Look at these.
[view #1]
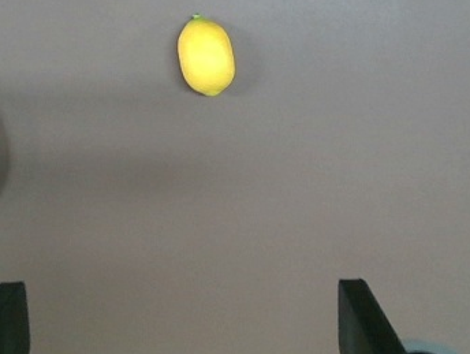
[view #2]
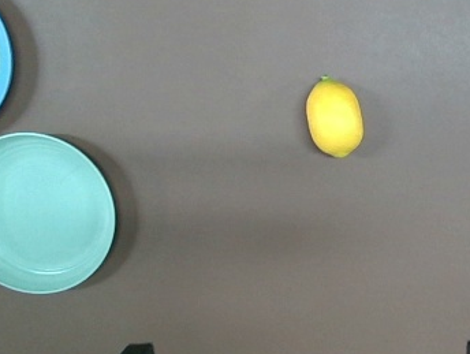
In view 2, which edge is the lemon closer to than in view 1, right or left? right
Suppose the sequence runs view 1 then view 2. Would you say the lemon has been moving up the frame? no
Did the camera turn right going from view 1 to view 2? no
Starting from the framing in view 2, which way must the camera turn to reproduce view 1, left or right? right
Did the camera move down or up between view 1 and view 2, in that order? up
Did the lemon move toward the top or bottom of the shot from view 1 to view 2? bottom
